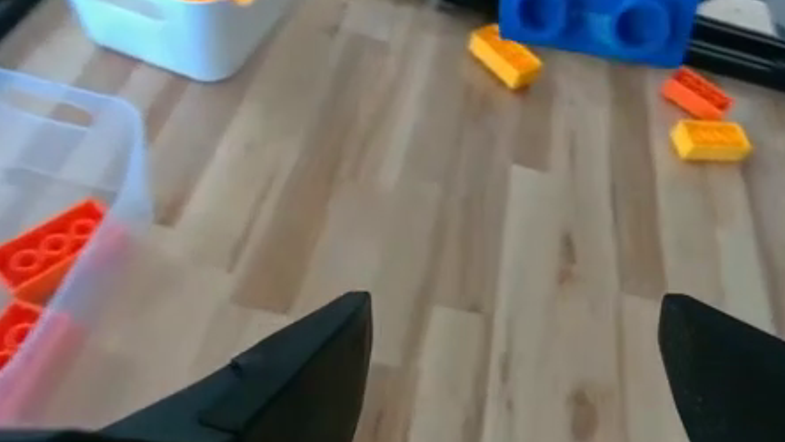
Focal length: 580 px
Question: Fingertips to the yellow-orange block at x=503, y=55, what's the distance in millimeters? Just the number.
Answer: 447

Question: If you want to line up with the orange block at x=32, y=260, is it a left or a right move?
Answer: left

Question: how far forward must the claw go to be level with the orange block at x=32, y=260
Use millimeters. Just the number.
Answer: 197

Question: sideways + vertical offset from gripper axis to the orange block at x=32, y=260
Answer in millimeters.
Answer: left: 261, down: 75

